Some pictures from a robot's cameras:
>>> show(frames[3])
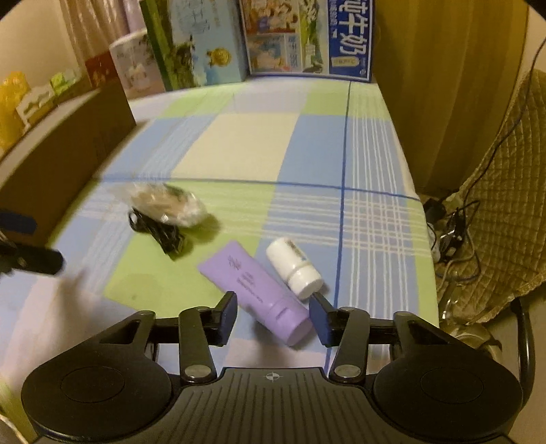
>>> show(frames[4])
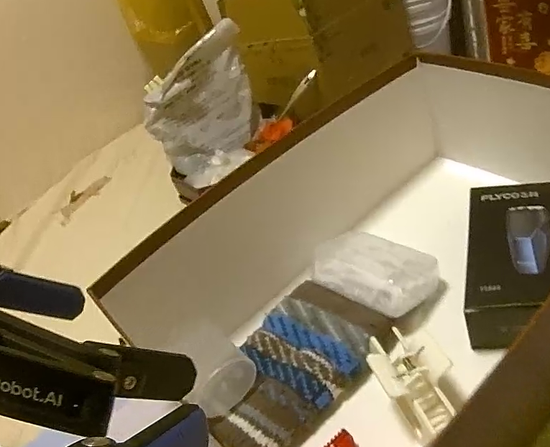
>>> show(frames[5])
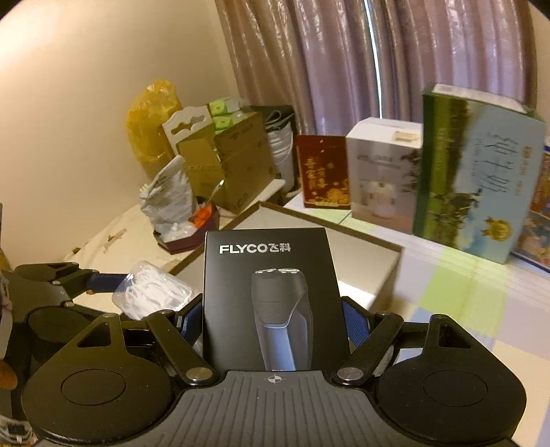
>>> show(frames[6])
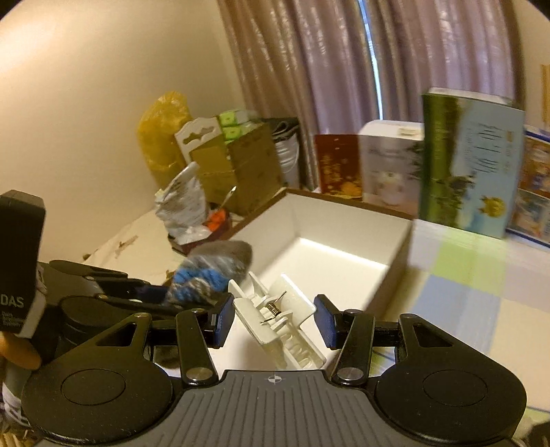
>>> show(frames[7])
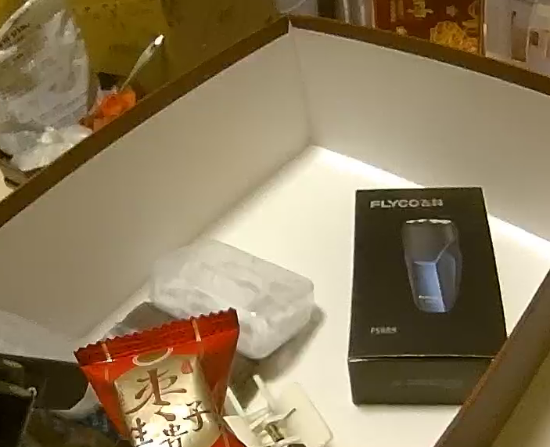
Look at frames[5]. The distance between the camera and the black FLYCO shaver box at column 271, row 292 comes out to 4 in.
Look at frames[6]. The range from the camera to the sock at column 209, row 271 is 8 in.
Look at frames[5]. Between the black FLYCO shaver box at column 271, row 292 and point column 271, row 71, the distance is 66 in.
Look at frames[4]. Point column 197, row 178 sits 44 in from the camera.
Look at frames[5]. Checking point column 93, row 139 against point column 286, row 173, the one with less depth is point column 93, row 139.
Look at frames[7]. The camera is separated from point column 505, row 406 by 10 in.
